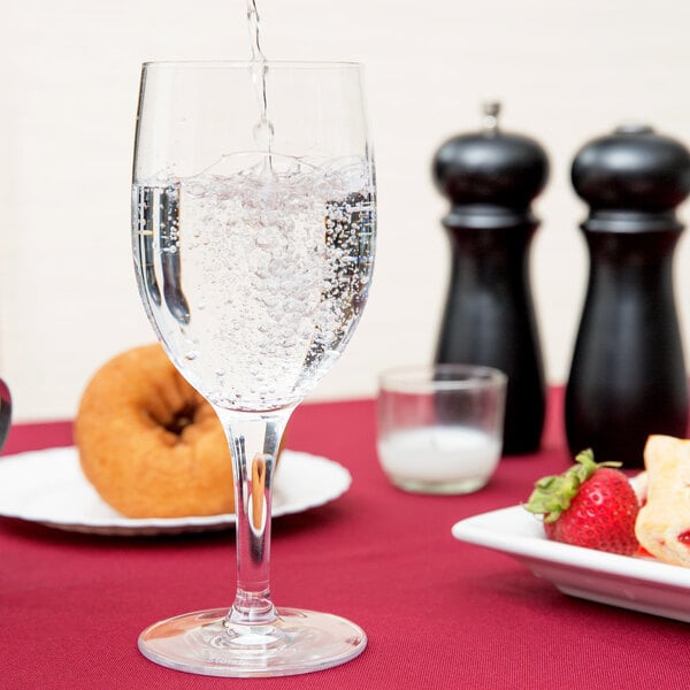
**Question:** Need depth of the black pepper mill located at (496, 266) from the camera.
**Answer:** Roughly 96.3 centimetres

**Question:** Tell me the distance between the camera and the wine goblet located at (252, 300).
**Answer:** Roughly 62.1 centimetres

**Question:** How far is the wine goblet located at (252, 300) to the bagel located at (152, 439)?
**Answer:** Roughly 17.8 centimetres

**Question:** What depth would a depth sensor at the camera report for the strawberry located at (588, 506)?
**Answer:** Roughly 68.8 centimetres

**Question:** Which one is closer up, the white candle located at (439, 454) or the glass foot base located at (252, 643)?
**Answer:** The glass foot base

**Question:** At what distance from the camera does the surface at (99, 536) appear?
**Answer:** Roughly 77.0 centimetres

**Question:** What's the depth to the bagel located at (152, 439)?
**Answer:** Roughly 78.6 centimetres

